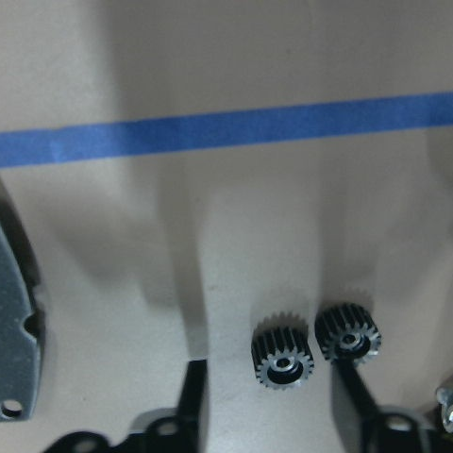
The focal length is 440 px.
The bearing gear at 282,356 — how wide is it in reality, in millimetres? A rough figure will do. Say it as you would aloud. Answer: Twenty millimetres.
